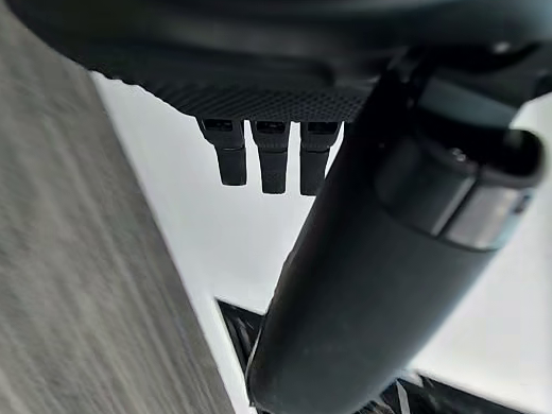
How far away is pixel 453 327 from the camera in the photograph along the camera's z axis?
29.2 centimetres

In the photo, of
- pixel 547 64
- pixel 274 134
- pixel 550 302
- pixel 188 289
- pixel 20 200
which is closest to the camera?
pixel 547 64

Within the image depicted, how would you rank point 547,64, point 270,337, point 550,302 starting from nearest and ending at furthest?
1. point 547,64
2. point 270,337
3. point 550,302

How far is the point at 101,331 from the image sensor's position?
0.638 metres

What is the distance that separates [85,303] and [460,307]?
2.079 feet

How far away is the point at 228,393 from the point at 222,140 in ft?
2.840

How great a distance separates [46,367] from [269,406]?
0.686 meters

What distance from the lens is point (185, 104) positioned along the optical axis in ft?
0.279

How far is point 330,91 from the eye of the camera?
0.205 feet

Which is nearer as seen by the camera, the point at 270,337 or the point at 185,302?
the point at 270,337

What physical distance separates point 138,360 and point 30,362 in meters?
0.188

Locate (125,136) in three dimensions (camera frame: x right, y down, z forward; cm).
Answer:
(-29.9, -14.2, 66.6)

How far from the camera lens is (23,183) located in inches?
22.12

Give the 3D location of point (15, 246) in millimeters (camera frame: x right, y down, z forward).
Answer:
(-430, 66, 555)

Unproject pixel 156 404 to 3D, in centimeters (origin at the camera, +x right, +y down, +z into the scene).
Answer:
(-26.1, 43.7, 71.2)

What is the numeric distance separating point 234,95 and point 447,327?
318mm

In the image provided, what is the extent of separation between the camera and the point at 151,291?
0.704 m

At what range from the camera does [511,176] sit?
4.0 centimetres

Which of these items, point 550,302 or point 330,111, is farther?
point 550,302

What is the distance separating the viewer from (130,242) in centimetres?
67.5

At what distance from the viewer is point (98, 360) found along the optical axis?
0.635 metres

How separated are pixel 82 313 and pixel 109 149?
12.49 inches

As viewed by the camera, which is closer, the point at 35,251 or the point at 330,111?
the point at 330,111
